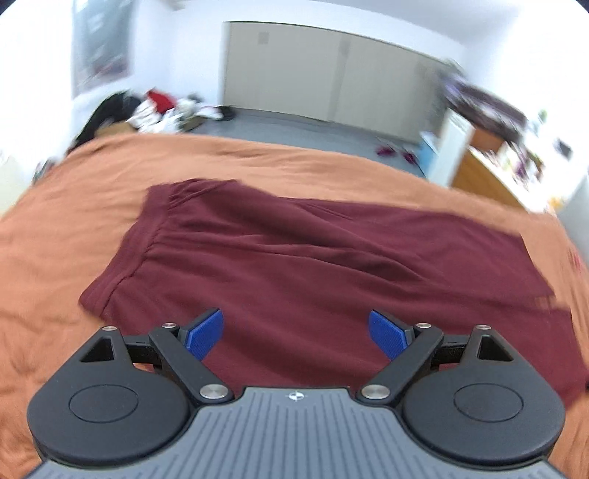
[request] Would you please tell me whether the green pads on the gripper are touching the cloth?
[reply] The gripper's pads are blue, not green.
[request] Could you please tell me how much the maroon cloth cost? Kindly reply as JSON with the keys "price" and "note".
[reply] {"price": null, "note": "The price can't be told from the photo."}
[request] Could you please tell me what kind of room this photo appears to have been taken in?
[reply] A bedroom
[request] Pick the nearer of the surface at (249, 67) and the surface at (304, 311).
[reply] The surface at (304, 311)
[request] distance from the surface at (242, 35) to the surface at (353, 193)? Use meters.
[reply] 2.874 meters
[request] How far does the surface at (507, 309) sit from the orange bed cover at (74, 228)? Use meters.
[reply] 0.880 meters
